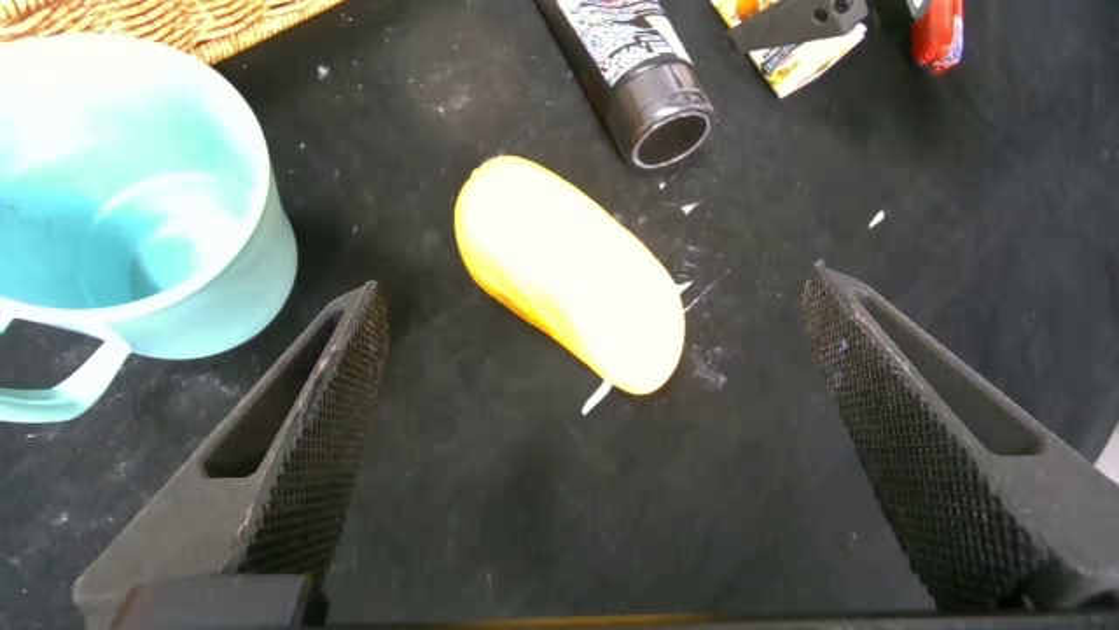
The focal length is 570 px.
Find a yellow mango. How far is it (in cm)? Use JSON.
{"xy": [553, 256], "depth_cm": 22.6}
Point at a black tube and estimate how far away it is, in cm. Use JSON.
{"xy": [616, 35], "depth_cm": 27.7}
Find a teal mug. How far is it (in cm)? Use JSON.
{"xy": [149, 238], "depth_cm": 22.5}
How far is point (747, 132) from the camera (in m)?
0.328
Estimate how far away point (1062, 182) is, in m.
0.393
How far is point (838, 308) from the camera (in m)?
0.105
